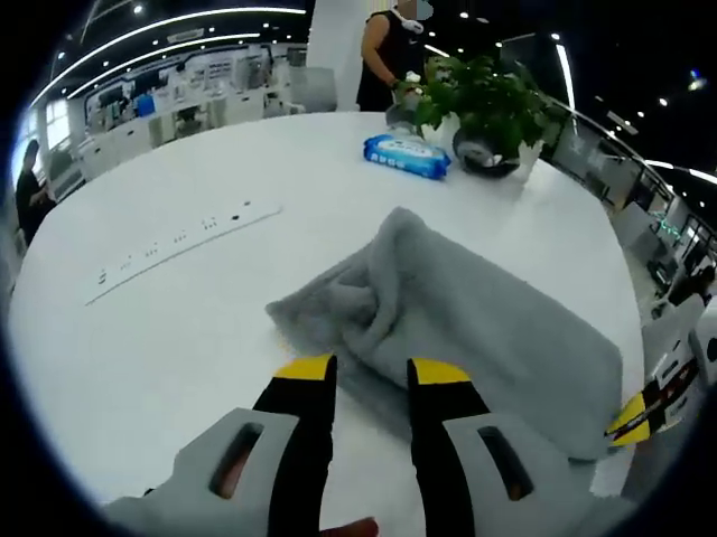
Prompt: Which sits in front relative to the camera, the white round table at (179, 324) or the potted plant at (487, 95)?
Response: The white round table.

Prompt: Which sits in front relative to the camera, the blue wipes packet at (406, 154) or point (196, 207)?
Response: Point (196, 207).

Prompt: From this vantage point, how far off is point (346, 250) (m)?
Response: 0.238 metres.

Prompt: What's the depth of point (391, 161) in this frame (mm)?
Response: 417 millimetres.

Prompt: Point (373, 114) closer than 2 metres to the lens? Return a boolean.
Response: True

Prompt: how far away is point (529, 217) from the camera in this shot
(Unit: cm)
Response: 39.2 centimetres.

